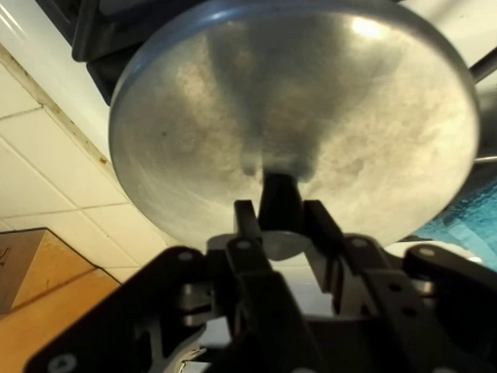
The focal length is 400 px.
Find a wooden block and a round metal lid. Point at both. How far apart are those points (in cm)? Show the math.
Wooden block: at (25, 262), depth ≈ 39.1 cm
Round metal lid: at (299, 82), depth ≈ 13.9 cm
Offset across the image ≈ 23.8 cm
Depth offset = 39.1 - 13.9 = 25.2 cm
Distance = √(offset across the image² + depth offset²) = √(23.8² + 25.2²) = 34.7 cm
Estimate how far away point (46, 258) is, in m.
0.40
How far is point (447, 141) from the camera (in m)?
0.15
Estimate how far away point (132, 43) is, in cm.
22.1
